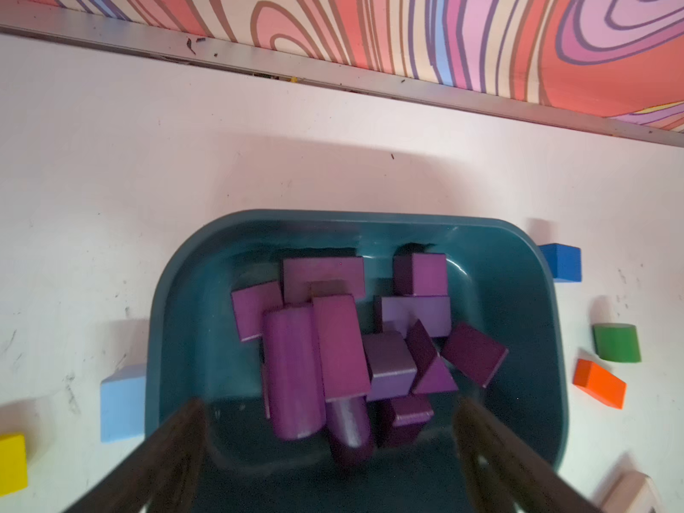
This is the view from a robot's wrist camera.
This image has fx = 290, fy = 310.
Can you estimate how far pixel 428,50 is from the bin at 183,310?
281 mm
Can you estimate how far pixel 648,235 is from pixel 275,19?
451 mm
Can you estimate how far pixel 181,434 is from pixel 413,144?
248 mm
Can you estimate how far pixel 323,247 is from pixel 345,157?
74 mm
From where the camera sits, does pixel 181,434 lie nearer than the bin at 183,310? Yes or no?
yes
How far back from the lens is pixel 275,19?
219 mm
What is the depth value of pixel 413,144?
254 mm
